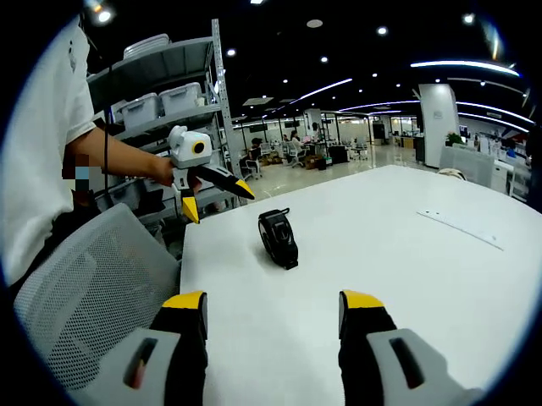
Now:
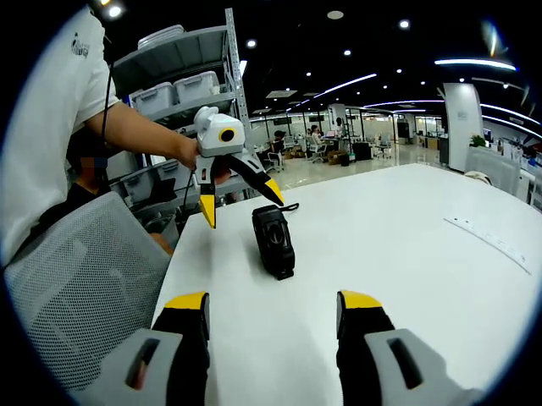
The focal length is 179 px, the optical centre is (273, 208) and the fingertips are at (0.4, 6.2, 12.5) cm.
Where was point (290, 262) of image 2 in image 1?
[294, 254]
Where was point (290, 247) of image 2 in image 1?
[293, 242]
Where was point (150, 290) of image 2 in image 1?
[165, 295]
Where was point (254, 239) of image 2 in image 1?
[258, 240]
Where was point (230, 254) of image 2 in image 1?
[238, 254]
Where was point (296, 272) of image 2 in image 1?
[298, 262]
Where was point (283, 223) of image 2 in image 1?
[287, 223]
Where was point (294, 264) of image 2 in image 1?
[297, 255]
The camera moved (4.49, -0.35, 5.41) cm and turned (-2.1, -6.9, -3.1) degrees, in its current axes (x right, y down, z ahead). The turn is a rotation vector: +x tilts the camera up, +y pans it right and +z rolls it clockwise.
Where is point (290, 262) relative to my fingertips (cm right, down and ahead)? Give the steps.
Match in image 1: (294, 254)
Lens distortion: small
Without the rotation = (294, 254) rotated by (2.1, 6.9, 3.1) degrees = (314, 250)
Disparity in x = 314 - 290 = 24 px
Pixels from centre = 314 - 273 = 41 px
Depth = (focal length * move right - pixels from centre * move ahead) / disparity = (179 * 4.49 - 41 * 5.41) / 24 = (803.71 - 221.81) / 24 = 581.9 / 24 = 24.2 cm
Right of the camera ≈ 2.4 cm
Down from the camera ≈ 7.5 cm
Offset = (right, down, depth) - fingertips = (2.4, 7.5, 24.2) - (0.4, 6.2, 12.5) = (2.0, 1.3, 11.7) cm
Would closing now pinch that exact spot? no
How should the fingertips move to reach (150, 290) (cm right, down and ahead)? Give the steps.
Match in image 1: (165, 295)
Lens distortion: too large to triangulate
Depth by eye ≈ 23.1 cm
Right of the camera ≈ -21.4 cm
Down from the camera ≈ 14.1 cm
Offset = (right, down, depth) - fingertips = (-21.4, 14.1, 23.1) - (0.4, 6.2, 12.5) = (-21.8, 7.9, 10.6) cm
Would closing now pinch that exact spot? no
